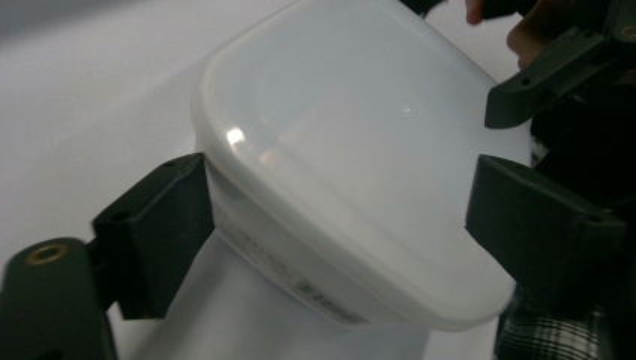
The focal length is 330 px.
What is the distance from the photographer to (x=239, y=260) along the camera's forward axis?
132mm

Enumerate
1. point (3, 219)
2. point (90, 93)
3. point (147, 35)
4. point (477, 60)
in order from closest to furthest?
point (3, 219) < point (90, 93) < point (147, 35) < point (477, 60)

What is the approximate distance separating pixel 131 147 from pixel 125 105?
22 mm

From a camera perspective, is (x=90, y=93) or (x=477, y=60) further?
(x=477, y=60)

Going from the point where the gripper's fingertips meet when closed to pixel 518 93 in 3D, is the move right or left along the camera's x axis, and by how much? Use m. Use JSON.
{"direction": "right", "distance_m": 0.060}

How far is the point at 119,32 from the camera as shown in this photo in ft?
0.530

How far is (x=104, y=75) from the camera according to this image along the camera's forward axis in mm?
147

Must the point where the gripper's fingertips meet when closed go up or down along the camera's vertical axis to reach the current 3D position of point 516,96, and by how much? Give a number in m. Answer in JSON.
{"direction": "up", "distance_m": 0.031}

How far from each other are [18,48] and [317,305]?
0.539 feet

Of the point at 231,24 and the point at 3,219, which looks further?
the point at 231,24

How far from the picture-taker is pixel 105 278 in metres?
0.068

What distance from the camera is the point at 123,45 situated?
159 millimetres

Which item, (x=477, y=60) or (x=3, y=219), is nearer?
(x=3, y=219)

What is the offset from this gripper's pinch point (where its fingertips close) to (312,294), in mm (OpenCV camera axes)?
(-12, 40, 9)

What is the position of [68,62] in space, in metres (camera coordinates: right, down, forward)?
(-0.111, -0.052, 0.143)

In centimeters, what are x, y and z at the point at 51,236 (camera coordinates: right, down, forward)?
(-9.2, 1.9, 11.1)

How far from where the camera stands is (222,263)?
0.425 feet

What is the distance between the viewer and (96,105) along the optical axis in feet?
0.457

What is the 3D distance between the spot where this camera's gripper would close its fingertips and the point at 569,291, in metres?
0.066

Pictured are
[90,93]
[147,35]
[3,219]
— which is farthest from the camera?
[147,35]

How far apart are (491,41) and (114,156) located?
36.3cm

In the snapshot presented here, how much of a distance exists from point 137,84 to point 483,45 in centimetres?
32.1

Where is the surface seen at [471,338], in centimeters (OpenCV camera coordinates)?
(7.5, 7.8, 15.9)

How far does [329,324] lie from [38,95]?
0.498ft

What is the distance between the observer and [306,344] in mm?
127

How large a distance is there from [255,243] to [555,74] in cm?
12.1

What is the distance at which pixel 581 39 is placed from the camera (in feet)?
0.371
